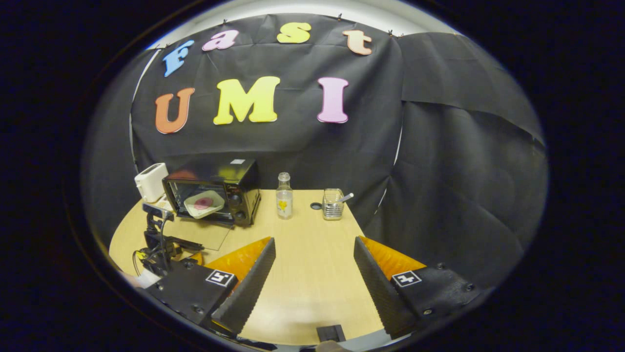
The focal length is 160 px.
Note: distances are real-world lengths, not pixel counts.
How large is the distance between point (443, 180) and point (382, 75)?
74.3 cm

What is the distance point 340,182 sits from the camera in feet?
2.896

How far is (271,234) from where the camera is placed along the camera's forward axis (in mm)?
490

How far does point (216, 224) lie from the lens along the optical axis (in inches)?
19.25

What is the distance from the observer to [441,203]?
0.540 meters

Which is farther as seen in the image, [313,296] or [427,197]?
[427,197]

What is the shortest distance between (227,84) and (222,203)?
675mm

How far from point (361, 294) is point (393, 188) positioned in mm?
773

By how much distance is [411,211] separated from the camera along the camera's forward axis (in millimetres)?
727

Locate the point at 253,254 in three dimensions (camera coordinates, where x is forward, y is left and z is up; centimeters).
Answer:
(10.8, 4.8, -6.9)

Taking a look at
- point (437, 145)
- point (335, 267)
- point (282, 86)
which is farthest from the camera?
point (282, 86)

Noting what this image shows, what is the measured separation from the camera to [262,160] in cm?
76.3

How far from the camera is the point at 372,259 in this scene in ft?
0.321

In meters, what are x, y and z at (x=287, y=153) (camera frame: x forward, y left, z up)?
(0.772, 0.127, 0.152)

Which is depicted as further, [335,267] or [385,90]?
[385,90]

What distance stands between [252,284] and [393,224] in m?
0.986

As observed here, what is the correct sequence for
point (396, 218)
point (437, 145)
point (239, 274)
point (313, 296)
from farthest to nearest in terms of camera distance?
point (396, 218) → point (437, 145) → point (313, 296) → point (239, 274)

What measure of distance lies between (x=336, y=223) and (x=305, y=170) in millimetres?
371

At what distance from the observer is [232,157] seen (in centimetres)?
71.6

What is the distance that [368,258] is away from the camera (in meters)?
0.100

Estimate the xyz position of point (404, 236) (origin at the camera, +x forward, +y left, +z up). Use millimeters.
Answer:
(753, -539, -374)

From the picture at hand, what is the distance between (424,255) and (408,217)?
0.895 ft

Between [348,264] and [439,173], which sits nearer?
[348,264]
